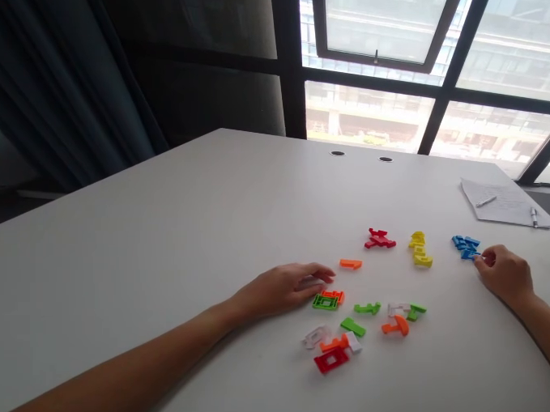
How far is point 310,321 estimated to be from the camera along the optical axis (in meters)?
0.345

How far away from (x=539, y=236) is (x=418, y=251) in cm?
38.6

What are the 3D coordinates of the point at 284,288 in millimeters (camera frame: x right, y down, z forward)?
(11, 157, 365)

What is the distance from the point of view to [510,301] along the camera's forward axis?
279 millimetres

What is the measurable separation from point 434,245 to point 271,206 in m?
0.420

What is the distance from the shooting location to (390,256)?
46.5 cm

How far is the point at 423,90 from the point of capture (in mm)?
1296

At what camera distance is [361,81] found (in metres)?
1.393

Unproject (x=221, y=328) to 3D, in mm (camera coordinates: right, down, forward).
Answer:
(-66, 205, 339)

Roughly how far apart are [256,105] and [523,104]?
1572mm

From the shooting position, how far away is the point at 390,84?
1.360m

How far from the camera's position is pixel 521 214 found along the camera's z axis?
21.61 inches

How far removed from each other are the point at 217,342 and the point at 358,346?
0.581 feet

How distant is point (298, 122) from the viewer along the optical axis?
1.738m

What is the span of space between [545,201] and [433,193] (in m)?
1.566

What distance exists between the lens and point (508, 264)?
310 millimetres

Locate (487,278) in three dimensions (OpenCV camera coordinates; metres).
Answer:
(0.363, 0.167, 0.338)

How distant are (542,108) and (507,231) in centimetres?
140.9
